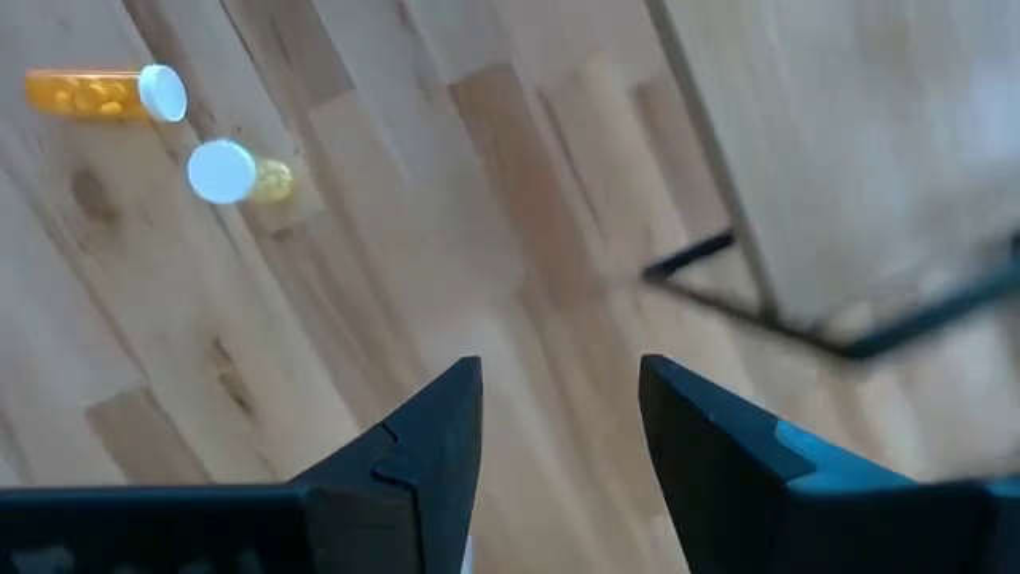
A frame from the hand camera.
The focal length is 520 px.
**Question:** Say someone nudges the white cap at (161, 86) straight toward the middle of the picture. Would it slide left or right?
**Answer:** Right.

**Question:** In a list sorted by decreasing x-coordinate, would an object exactly at the image centre come after or before the white cap at (161, 86)?
**Answer:** Before.

